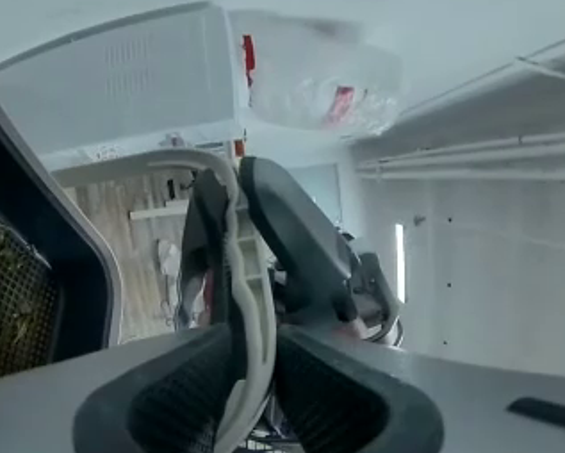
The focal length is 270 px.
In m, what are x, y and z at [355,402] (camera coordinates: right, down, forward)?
(0.023, 0.052, 0.074)

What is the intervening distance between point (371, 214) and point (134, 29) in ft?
13.790

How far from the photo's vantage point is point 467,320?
3.186m

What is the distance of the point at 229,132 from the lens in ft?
2.047

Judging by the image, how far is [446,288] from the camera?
3.546 meters

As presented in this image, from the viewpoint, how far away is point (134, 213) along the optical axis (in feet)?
4.919

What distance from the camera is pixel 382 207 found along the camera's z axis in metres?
4.051

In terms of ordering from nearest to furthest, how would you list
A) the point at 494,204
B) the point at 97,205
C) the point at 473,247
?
1. the point at 97,205
2. the point at 494,204
3. the point at 473,247

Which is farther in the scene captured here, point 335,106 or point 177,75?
point 335,106

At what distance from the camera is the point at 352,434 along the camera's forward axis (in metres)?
0.075

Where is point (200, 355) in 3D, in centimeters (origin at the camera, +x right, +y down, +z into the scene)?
(-2.8, 4.6, 8.8)

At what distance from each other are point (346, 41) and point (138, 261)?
1.624 m

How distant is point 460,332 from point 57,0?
15.026 feet

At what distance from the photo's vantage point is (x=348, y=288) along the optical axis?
14.3 cm

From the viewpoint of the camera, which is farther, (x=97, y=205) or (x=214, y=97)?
(x=97, y=205)

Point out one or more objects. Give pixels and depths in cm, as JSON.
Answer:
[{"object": "strip", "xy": [241, 282], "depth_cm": 10.9}]

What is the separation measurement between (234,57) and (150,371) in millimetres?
577

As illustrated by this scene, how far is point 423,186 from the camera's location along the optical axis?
3386 mm
